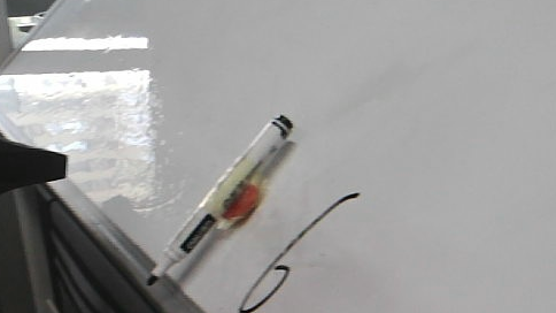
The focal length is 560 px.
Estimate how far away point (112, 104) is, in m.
0.592
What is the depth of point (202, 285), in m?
0.363
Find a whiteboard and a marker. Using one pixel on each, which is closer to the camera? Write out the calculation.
Whiteboard: at (465, 92), depth ≈ 32.3 cm
Marker: at (233, 197), depth ≈ 36.7 cm
Comparison: 32.3 < 36.7
Closer to the camera: whiteboard
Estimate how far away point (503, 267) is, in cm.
25.7
